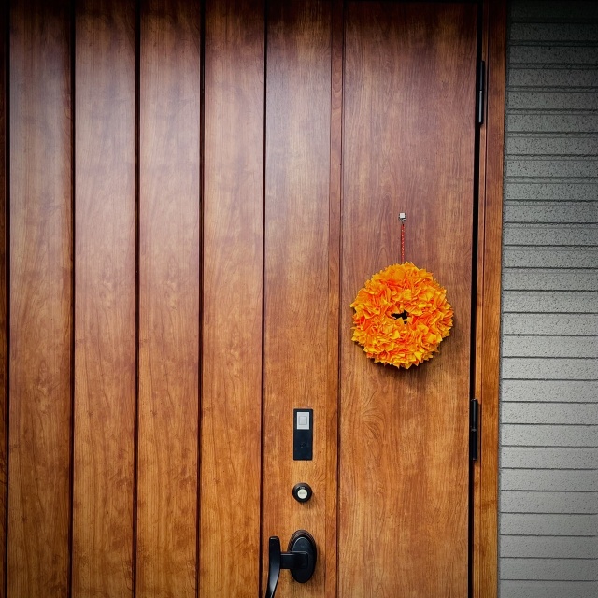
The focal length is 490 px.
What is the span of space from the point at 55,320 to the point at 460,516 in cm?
120

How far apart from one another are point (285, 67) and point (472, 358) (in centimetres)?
93

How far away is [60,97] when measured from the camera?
1300mm

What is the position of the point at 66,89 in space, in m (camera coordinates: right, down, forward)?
(-0.61, -0.55, 1.30)

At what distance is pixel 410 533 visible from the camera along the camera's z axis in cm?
132

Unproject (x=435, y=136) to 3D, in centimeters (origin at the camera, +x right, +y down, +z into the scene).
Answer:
(37, -43, 132)

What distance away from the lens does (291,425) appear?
1.33 meters

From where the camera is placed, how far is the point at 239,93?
1.31m

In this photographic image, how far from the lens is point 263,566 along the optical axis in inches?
52.4

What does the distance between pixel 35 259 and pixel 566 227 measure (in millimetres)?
1400

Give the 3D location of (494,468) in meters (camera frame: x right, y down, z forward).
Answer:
(0.52, 0.45, 1.31)

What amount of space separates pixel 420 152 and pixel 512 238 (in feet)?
1.09

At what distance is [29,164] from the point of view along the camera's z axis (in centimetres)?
130

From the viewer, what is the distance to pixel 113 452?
4.31 feet

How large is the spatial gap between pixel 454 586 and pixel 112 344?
3.69ft

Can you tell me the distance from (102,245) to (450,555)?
125cm

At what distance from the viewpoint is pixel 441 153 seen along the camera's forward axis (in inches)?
51.9

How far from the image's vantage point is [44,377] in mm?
1313
